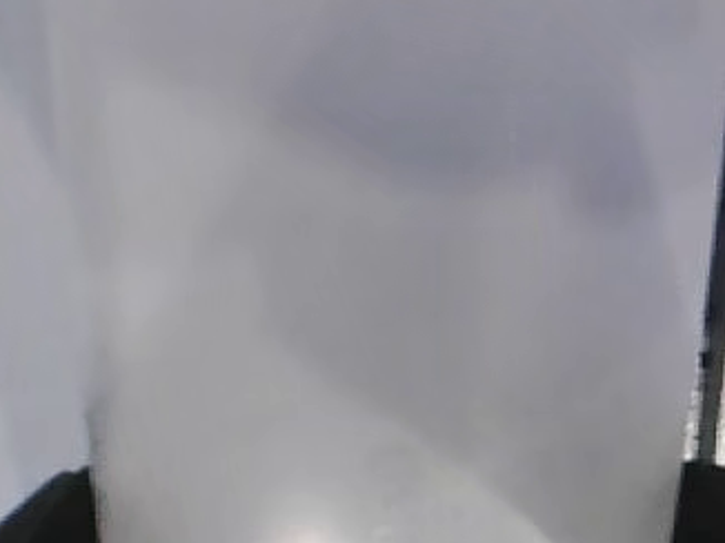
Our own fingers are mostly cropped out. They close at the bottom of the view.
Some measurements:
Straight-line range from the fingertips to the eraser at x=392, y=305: 0.03 m.
